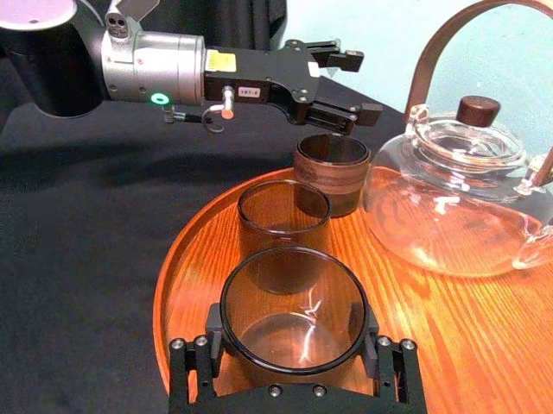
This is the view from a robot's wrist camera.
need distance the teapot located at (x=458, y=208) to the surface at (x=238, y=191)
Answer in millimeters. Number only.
203

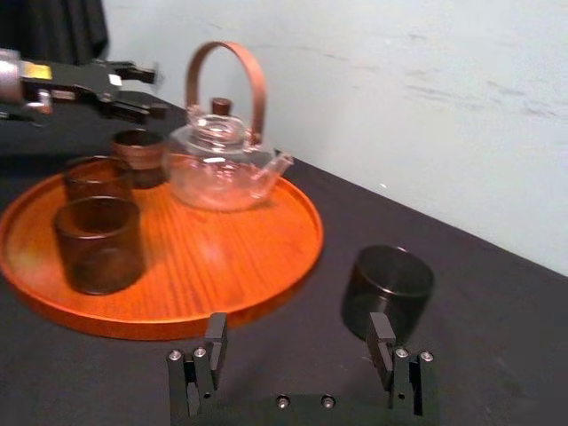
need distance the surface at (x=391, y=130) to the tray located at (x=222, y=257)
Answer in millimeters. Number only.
329

